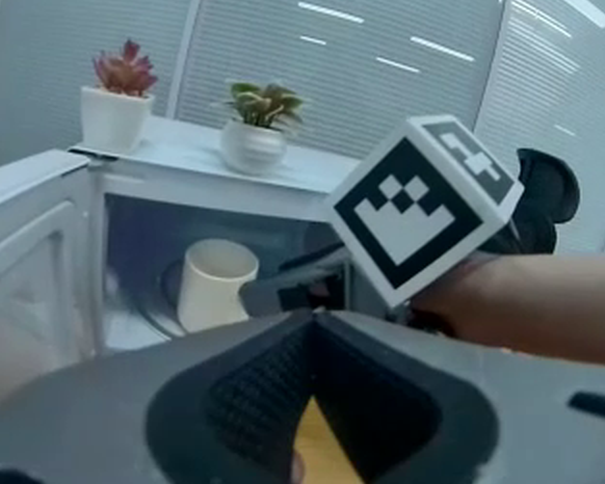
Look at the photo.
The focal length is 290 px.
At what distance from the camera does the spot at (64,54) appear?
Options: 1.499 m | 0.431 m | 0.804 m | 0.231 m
0.804 m
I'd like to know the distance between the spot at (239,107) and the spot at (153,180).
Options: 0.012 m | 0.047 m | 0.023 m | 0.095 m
0.095 m
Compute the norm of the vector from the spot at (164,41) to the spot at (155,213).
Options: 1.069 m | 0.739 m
0.739 m
